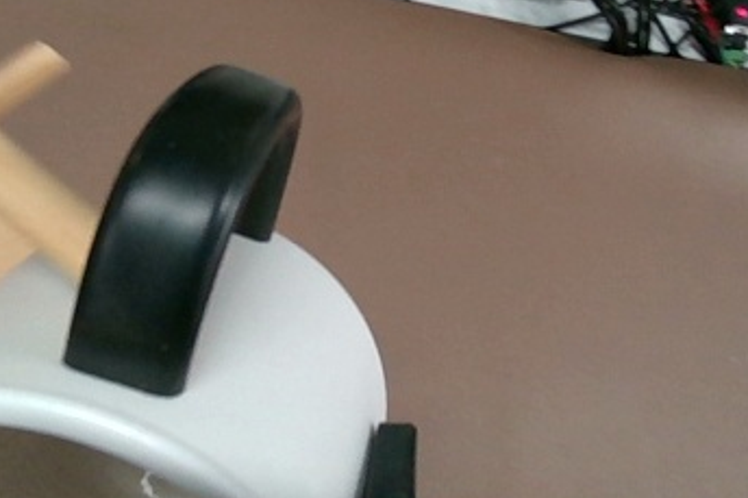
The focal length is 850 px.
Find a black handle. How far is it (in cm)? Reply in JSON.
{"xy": [183, 229], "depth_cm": 10.0}
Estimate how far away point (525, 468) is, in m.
0.495
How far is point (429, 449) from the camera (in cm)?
47.8
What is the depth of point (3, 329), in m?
0.106
